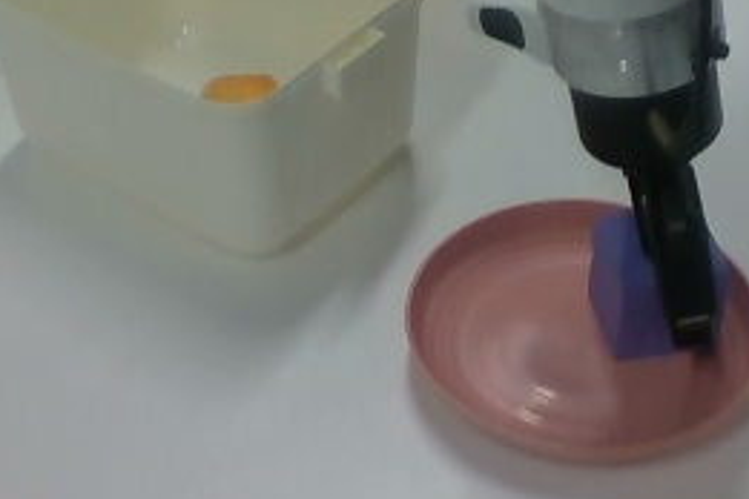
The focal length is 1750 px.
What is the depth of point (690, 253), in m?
0.862
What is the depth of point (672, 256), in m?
0.864
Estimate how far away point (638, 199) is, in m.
0.904
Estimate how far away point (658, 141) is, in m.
0.860
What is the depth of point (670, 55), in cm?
82.3
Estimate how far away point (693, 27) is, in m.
0.820
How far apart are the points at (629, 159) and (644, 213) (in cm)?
4.6
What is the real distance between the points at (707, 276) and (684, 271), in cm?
1.2
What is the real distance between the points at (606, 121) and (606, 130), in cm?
0.6
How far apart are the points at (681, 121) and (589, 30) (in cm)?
7.7
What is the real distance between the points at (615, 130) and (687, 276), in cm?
8.2
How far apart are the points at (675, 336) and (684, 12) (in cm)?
20.4
